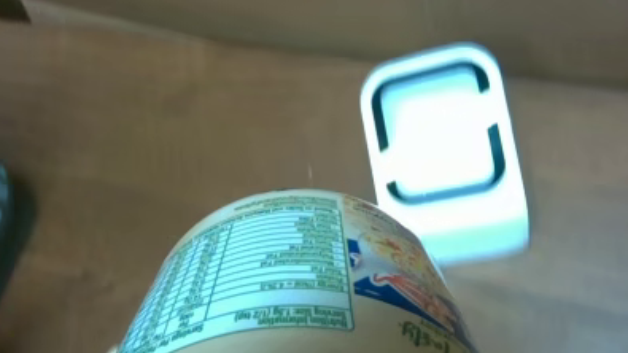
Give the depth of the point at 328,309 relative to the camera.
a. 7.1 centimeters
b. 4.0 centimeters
a
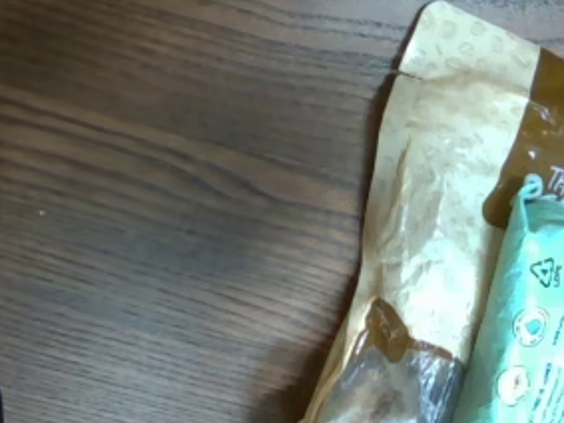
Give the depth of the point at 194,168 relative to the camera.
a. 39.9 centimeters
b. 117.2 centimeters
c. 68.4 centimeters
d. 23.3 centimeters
d
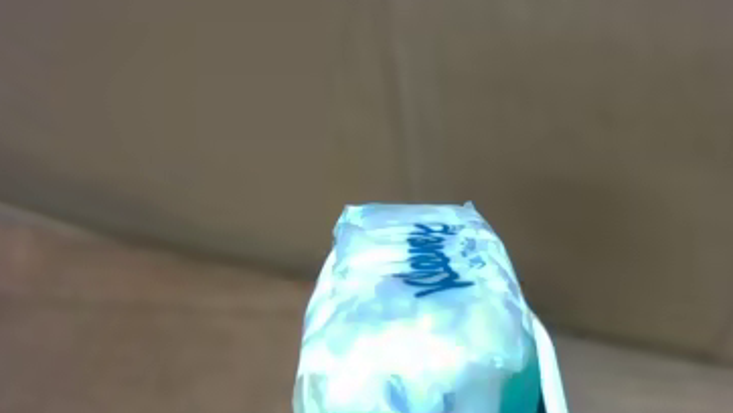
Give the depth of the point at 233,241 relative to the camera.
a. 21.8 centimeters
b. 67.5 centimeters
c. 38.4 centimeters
c
